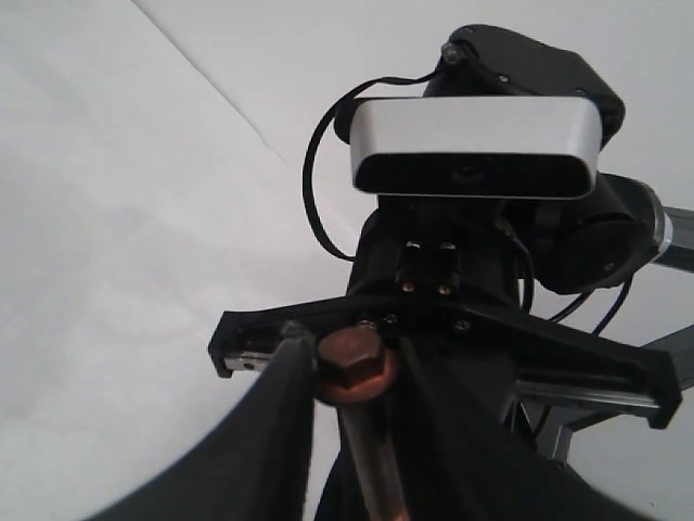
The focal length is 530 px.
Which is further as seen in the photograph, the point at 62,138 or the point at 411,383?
the point at 62,138

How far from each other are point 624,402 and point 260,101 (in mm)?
679

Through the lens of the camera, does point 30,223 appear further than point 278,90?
No

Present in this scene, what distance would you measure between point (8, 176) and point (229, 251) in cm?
21.8

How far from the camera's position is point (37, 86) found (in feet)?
1.75

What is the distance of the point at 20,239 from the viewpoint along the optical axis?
0.43 m

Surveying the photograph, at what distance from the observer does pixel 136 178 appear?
557mm

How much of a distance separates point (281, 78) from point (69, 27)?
257mm

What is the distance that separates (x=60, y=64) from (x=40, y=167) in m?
0.16

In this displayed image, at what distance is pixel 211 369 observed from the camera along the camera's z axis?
484 millimetres

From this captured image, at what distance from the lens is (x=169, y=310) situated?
0.49 meters

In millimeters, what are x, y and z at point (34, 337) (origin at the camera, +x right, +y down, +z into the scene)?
(-226, 72, 390)

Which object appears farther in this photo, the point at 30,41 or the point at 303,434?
the point at 30,41

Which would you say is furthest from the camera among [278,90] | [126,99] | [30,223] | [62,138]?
[278,90]

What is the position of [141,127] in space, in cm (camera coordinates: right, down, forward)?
(-23.4, -12.5, 61.2)

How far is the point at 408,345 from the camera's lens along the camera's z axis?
0.362 feet

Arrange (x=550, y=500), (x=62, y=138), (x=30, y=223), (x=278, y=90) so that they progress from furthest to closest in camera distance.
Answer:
(x=278, y=90) → (x=62, y=138) → (x=30, y=223) → (x=550, y=500)

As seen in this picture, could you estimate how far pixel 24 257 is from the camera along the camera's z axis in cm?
42.0

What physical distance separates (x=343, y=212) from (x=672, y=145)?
1.408ft

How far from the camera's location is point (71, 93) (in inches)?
22.13

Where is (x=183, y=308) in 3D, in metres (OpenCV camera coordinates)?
(-0.153, 0.067, 0.502)

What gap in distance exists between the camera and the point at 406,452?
0.10 meters

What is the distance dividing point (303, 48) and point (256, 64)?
2.87 inches
